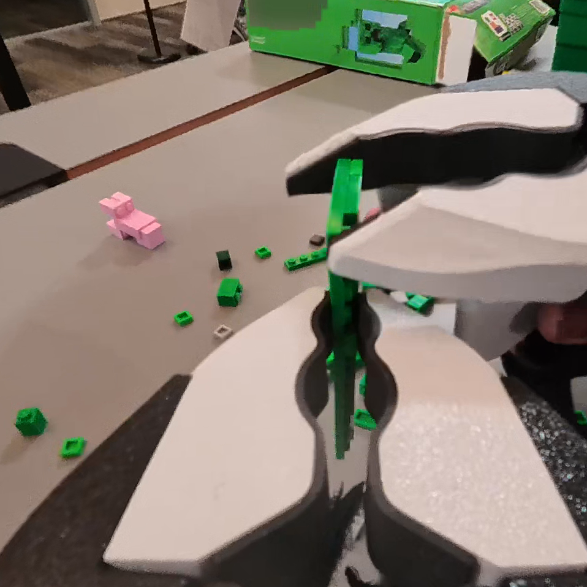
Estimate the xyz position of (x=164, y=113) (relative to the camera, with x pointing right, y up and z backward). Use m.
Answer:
(-0.125, 0.178, -0.529)

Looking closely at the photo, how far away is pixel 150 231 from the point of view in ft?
1.089

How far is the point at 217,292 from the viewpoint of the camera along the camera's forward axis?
0.985 ft

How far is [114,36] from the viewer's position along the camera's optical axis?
3.637m

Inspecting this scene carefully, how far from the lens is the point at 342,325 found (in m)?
0.123

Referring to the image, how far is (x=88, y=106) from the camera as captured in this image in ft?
1.809

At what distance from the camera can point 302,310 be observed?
0.115m

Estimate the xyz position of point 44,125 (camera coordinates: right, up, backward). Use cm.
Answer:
(-23.3, 15.7, -51.7)

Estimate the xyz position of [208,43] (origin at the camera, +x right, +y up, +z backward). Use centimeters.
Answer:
(-41.6, 128.5, -274.3)

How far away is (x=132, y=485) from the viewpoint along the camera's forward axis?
0.243 ft

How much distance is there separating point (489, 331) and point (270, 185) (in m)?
0.301

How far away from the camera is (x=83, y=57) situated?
10.777 feet

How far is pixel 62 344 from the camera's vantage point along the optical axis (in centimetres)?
27.5
